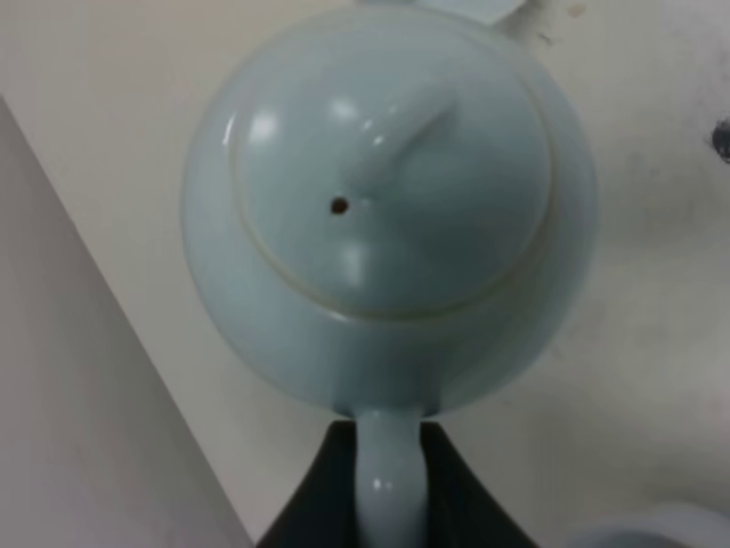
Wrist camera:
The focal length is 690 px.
The distance from the camera to the surface at (95, 42) comes out to 31.9 cm.
The camera sees the surface at (123, 420) at a depth of 36.7 cm.
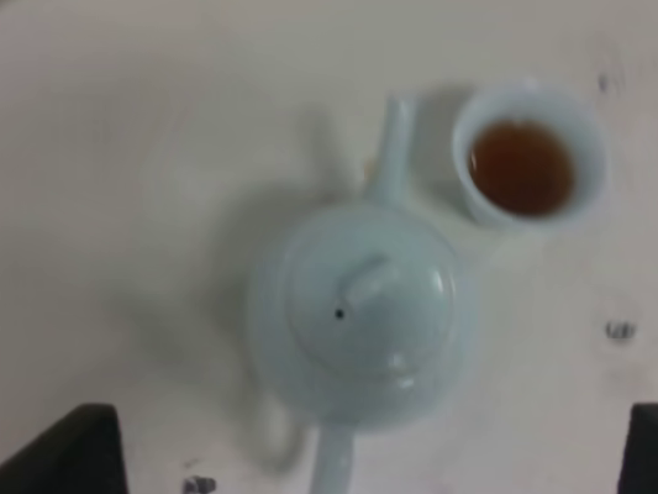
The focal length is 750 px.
The distance from the camera to the teapot at (362, 315) comes out to 20.6 cm.
The camera sees the surface at (657, 234) at a depth of 30.4 cm.
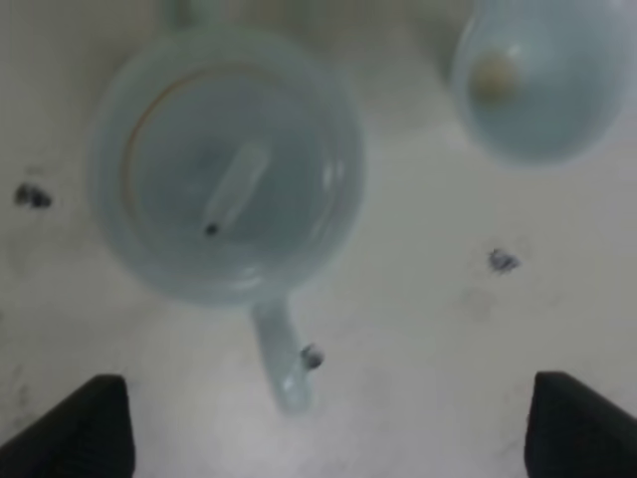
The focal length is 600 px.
The distance from the camera to the lid at (233, 179) comes out to 13.0 cm.
The camera sees the slim spout at (284, 363) at a depth of 15.5 cm.
